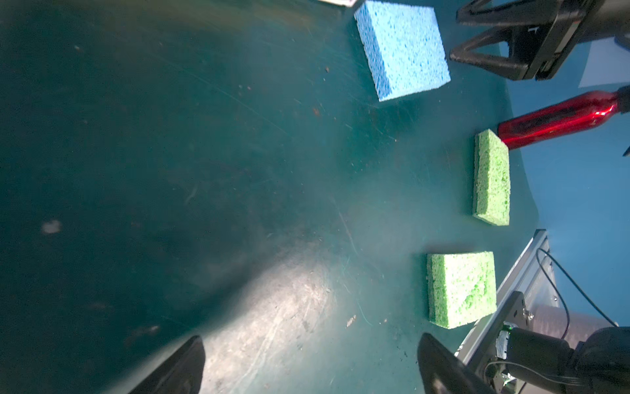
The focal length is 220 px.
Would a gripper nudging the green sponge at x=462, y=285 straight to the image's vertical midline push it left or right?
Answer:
left
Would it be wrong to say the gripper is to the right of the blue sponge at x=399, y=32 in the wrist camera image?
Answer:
yes
